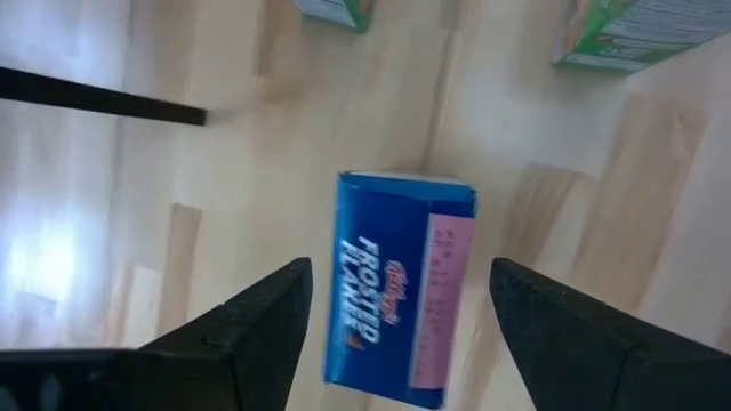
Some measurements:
Prompt: Quick one: how much further out is pixel column 543, row 194 than pixel column 375, row 343?
Response: about 4.1 inches

Prompt: Quick one: how much further out is pixel column 680, row 78 than pixel column 503, row 313?
Response: about 3.9 inches

Prompt: closest to cam between pixel column 157, row 105 and pixel column 97, row 125?
Response: pixel column 157, row 105

